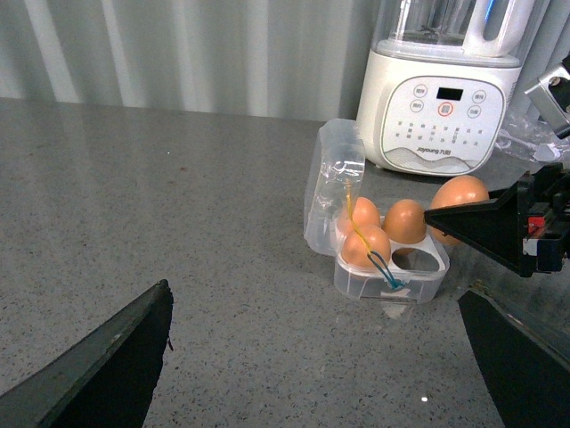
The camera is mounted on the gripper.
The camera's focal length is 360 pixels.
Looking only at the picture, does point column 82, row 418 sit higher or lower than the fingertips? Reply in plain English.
Point column 82, row 418 is lower in the picture.
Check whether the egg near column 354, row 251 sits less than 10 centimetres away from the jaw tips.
No.
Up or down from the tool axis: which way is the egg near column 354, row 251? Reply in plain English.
The gripper should go down.
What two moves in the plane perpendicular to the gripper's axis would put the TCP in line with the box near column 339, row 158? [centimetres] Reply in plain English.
You'd move 3.6 centimetres to the right and 3.2 centimetres down.
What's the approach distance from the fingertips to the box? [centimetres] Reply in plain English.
Roughly 19.5 centimetres.
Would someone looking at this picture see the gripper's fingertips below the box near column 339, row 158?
Yes.
